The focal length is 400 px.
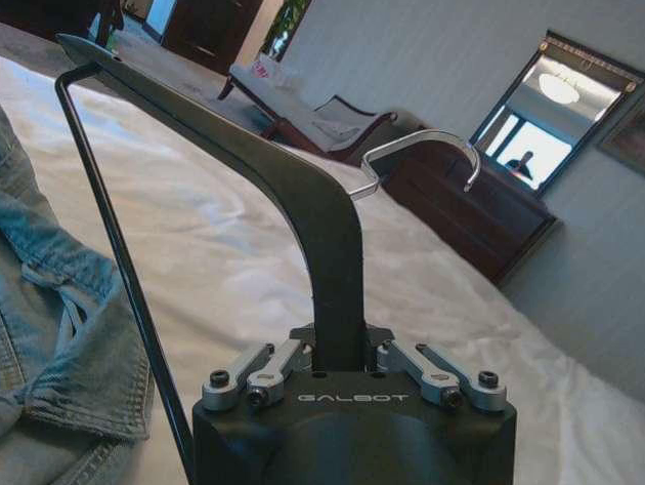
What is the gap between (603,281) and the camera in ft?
9.074

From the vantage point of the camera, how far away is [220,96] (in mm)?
4008

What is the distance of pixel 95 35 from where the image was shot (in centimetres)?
301.3

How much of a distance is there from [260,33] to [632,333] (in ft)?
16.440

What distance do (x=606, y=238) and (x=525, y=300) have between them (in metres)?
0.693

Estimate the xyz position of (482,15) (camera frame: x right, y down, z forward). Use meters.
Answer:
(1.292, -1.828, 3.219)

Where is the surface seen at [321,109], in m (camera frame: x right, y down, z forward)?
(-0.006, -1.336, 4.018)

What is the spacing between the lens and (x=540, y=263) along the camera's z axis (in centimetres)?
298.8

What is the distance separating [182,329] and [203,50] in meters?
5.085

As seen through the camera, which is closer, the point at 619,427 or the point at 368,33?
the point at 619,427

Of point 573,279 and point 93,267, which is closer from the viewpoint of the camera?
point 93,267

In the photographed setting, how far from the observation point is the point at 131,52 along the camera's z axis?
3599mm

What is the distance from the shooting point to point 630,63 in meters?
2.680

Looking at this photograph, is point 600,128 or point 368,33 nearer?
point 600,128

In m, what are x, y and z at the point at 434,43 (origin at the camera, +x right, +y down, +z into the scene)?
(0.968, -1.719, 3.453)

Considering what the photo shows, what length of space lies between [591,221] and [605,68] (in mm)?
1051

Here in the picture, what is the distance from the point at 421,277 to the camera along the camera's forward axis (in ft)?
3.362

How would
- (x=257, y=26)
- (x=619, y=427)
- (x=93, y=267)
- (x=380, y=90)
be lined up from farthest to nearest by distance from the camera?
(x=257, y=26) > (x=380, y=90) > (x=619, y=427) > (x=93, y=267)

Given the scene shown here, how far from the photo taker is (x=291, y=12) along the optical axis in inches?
208.38

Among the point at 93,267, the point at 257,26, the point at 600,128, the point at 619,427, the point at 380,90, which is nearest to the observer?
the point at 93,267

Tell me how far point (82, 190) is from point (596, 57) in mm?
3333

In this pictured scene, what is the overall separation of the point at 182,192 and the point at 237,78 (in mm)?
3519

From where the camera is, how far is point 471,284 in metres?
1.221
